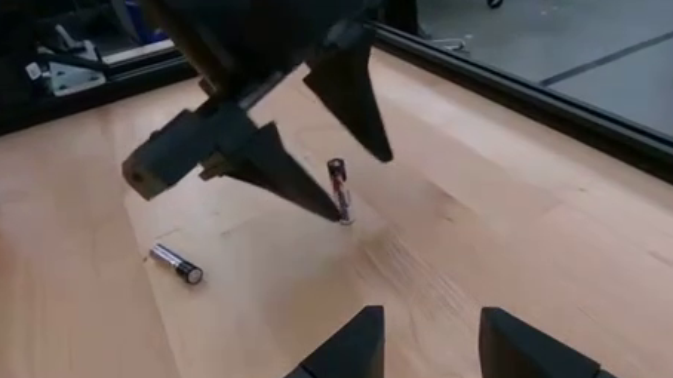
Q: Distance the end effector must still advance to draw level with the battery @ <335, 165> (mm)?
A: 179 mm
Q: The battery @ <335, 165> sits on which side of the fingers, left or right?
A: left
